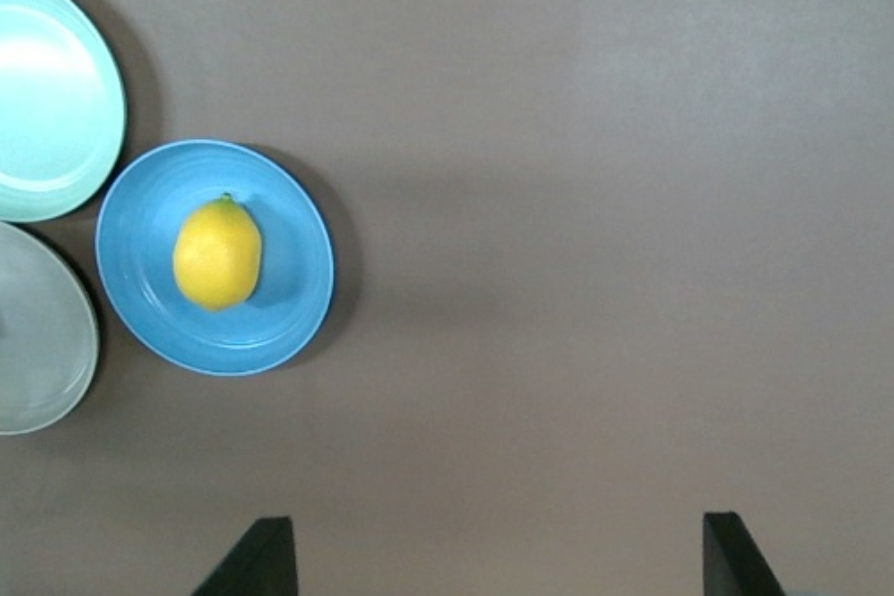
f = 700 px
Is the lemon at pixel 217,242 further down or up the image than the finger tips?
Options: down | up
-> up
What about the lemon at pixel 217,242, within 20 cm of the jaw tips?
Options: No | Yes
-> No
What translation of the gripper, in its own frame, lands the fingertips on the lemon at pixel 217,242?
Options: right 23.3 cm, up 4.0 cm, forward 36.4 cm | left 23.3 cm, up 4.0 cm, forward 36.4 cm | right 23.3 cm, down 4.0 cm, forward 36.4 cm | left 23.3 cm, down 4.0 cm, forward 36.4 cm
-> left 23.3 cm, up 4.0 cm, forward 36.4 cm
